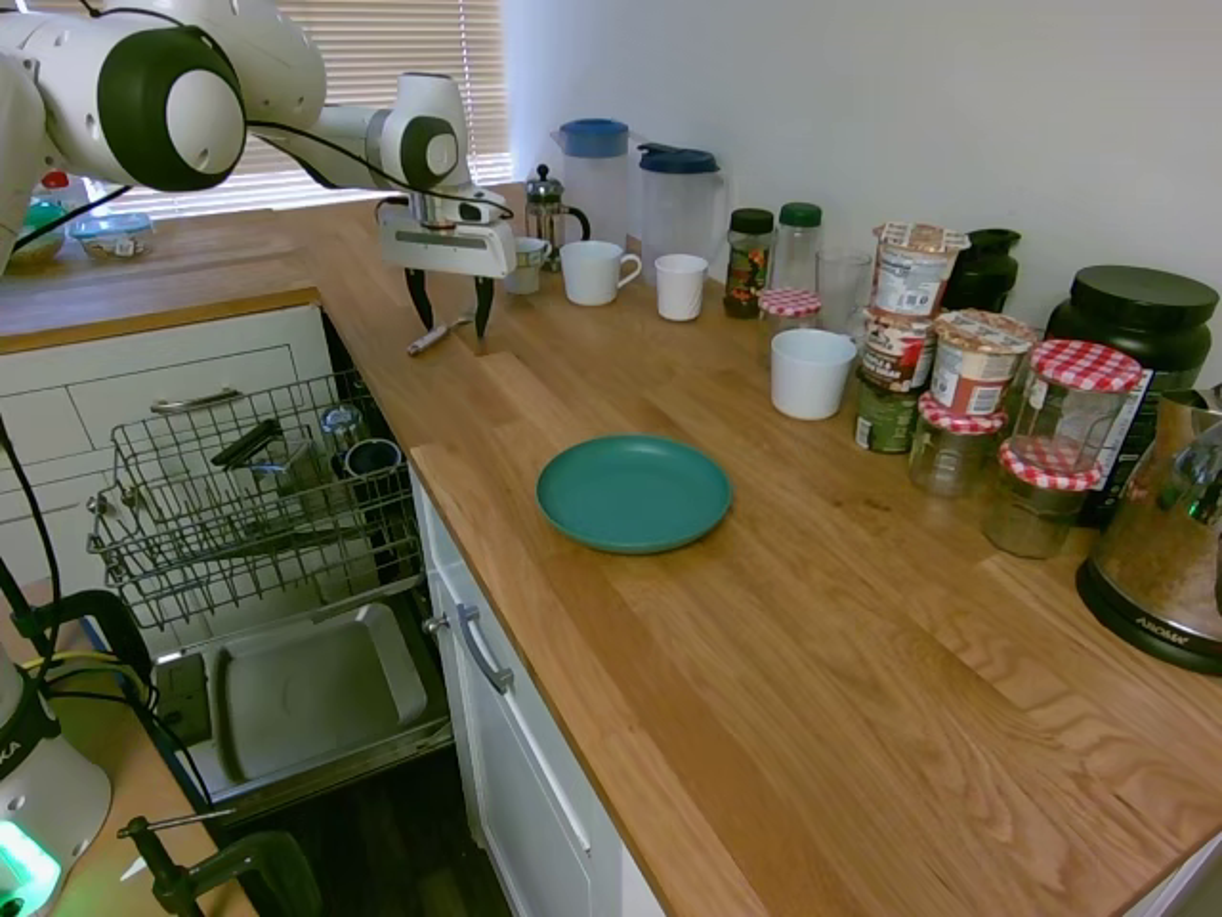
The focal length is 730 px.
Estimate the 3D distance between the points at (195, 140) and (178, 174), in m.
0.03
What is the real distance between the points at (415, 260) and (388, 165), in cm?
20.5
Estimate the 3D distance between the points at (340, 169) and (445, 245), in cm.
17.9
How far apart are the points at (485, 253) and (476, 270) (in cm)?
3.1
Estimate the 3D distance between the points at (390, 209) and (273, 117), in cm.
38.6
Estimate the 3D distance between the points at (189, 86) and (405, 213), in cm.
53.9
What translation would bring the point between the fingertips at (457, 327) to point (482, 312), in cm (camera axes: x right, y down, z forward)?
4.5, -1.5, -4.1
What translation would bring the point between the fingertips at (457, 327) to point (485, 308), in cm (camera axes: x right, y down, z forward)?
5.0, -2.1, -3.7
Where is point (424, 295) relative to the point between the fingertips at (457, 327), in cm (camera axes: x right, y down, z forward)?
-4.2, -4.3, -2.7
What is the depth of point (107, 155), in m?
0.50
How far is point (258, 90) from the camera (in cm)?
62.3
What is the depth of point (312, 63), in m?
0.66
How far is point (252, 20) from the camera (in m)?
0.59
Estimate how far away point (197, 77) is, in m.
0.50
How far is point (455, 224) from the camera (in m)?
1.00
